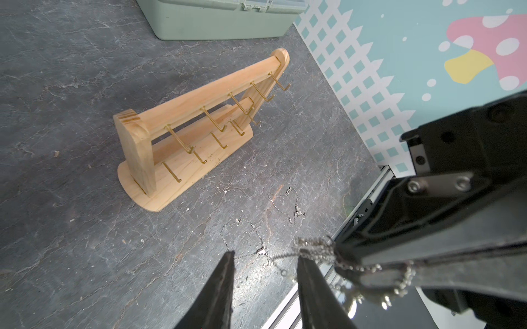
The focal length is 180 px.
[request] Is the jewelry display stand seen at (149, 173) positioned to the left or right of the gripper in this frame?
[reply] left
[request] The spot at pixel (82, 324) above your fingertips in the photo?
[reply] no
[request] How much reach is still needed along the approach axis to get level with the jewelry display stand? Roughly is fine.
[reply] around 4 in
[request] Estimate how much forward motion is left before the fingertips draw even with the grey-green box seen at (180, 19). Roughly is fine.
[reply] around 15 in
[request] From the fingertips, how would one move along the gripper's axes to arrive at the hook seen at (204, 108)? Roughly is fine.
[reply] left 2 in, up 2 in, forward 5 in
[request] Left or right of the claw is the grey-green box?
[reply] left
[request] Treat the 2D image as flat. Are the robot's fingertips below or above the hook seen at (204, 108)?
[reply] below
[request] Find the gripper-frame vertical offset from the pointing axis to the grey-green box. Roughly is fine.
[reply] up 6 in
